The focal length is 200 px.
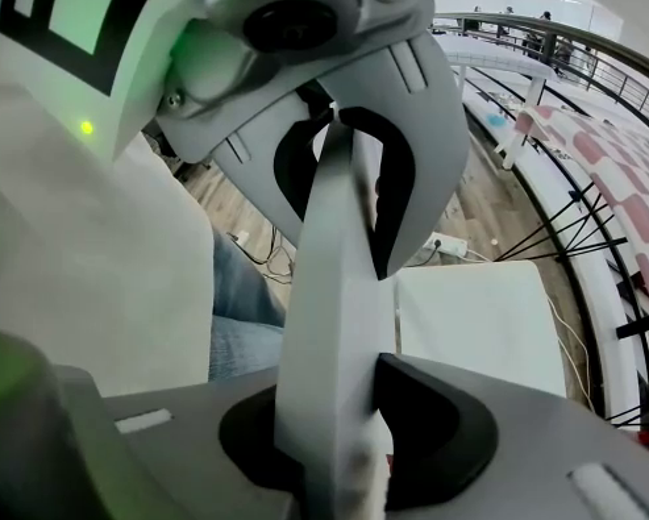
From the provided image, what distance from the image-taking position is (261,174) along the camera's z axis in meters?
0.08

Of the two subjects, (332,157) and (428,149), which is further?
(332,157)

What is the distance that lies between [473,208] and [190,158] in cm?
124.0

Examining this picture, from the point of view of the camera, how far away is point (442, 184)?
62 mm

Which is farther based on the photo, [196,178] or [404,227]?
[196,178]

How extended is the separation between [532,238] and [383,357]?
4.030ft

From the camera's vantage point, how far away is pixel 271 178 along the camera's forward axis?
0.257ft

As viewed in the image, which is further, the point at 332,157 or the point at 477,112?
the point at 477,112

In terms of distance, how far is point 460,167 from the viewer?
0.06 m

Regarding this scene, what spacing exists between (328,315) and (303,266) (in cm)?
2.2

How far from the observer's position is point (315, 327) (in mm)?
63

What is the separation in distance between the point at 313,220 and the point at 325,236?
0.036 feet

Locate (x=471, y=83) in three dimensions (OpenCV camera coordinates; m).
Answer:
(1.416, -1.824, 1.255)

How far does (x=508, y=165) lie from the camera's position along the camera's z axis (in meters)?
0.92

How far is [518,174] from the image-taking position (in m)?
0.87

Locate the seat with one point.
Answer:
[478, 323]

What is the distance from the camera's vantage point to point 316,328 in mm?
63

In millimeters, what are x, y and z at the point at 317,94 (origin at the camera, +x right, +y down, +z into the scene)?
(-4, -59, 60)
